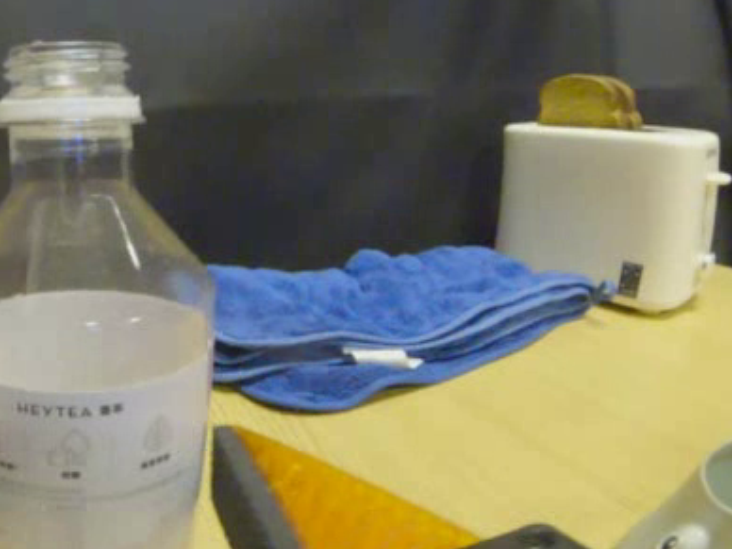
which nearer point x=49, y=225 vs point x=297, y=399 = point x=49, y=225
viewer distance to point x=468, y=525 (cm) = 26.8
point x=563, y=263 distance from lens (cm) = 60.4
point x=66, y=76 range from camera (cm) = 10.0
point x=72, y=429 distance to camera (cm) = 10.0
